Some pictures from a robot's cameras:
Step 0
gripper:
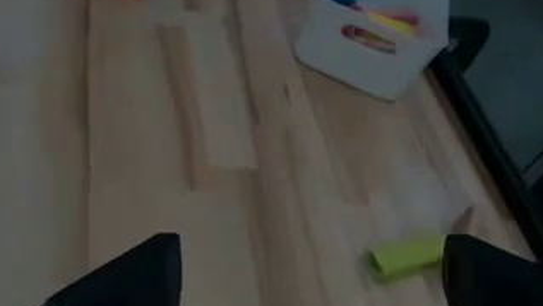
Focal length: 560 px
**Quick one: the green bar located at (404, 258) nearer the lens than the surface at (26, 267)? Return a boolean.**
False

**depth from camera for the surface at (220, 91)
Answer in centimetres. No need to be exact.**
About 50 centimetres

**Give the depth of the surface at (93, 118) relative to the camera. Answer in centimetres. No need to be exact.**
About 43 centimetres

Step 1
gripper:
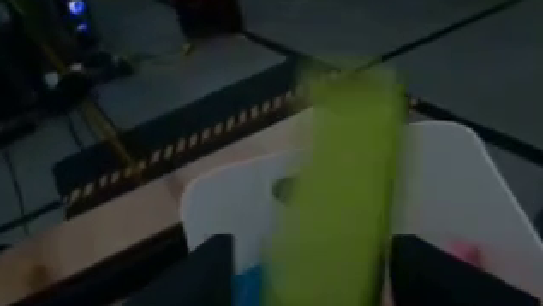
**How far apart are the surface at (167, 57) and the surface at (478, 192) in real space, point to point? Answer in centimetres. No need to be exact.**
About 349 centimetres

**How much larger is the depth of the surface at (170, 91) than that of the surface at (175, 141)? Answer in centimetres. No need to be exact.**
About 58 centimetres

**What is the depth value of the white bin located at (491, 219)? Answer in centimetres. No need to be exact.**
About 22 centimetres

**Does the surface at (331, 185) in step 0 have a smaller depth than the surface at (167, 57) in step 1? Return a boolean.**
True

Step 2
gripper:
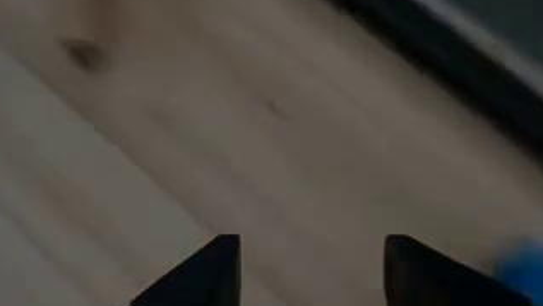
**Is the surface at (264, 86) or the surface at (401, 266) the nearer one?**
The surface at (401, 266)

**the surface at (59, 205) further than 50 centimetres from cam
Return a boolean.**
False

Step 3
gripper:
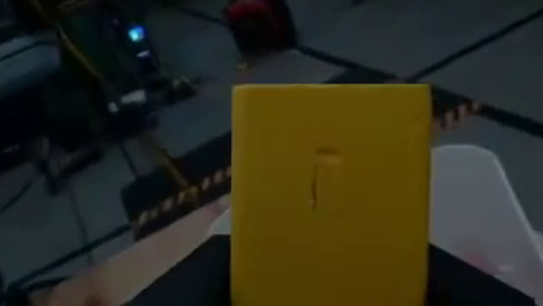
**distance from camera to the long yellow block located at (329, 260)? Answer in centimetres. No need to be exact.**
About 8 centimetres

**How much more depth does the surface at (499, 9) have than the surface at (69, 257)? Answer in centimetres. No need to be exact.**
About 74 centimetres

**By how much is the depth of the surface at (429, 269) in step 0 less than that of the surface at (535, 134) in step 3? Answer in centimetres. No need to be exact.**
151 centimetres

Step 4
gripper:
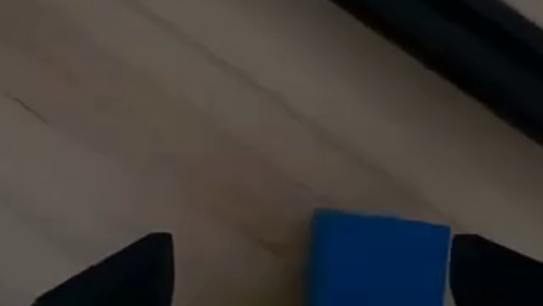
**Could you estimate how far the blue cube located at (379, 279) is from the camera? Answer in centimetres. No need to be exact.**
About 13 centimetres

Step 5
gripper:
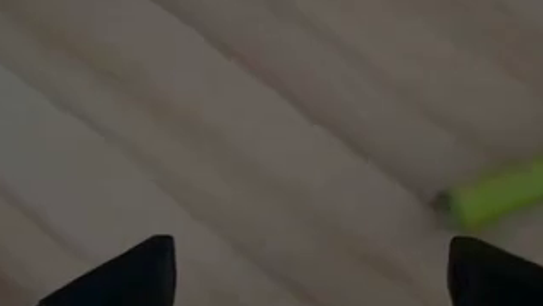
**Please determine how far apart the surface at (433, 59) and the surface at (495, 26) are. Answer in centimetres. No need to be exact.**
About 3 centimetres

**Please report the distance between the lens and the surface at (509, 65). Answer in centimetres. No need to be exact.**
About 21 centimetres

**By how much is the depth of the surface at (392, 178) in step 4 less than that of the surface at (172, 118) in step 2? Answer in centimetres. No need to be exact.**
10 centimetres

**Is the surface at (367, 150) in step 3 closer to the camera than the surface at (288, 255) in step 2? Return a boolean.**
True

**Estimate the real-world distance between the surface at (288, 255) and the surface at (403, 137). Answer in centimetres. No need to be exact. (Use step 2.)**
About 8 centimetres

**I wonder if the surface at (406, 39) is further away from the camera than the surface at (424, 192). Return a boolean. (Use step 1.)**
True

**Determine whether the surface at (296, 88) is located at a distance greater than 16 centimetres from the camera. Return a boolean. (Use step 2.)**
True

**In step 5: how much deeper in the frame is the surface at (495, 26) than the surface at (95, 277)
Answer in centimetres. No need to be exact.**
About 13 centimetres

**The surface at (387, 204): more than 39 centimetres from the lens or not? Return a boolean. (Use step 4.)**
False

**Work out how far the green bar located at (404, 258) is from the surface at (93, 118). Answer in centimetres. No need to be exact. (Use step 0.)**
About 27 centimetres

